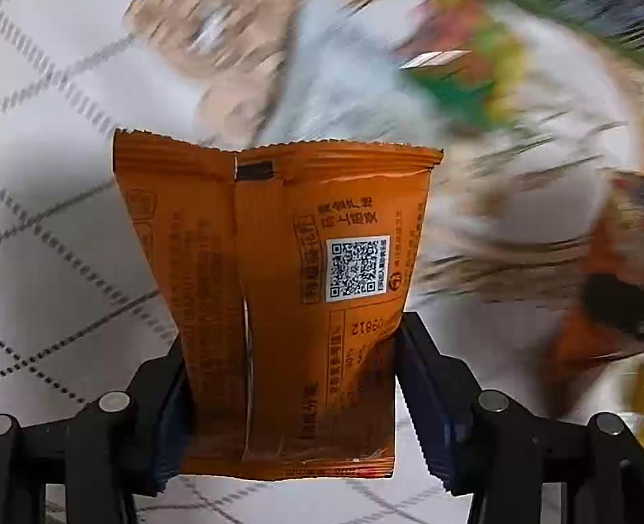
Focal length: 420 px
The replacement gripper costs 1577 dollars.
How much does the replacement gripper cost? The replacement gripper costs 1577 dollars.
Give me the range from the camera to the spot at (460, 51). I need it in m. 0.189 m.
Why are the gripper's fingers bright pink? They aren't pink; they're black.
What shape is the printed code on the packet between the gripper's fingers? The printed code is square.
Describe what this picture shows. A black two-fingered gripper holds an orange packet with a QR code over a white surface with dark dashed lines, with other blurry items in the background.
